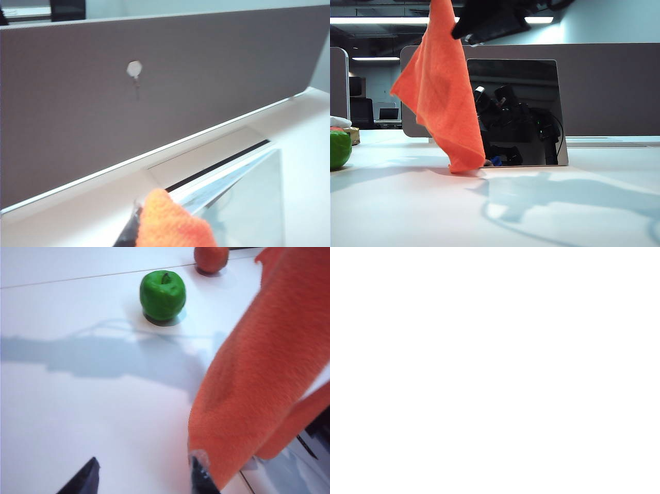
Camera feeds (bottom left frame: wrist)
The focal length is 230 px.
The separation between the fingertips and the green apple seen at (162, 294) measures 12.5 inches.
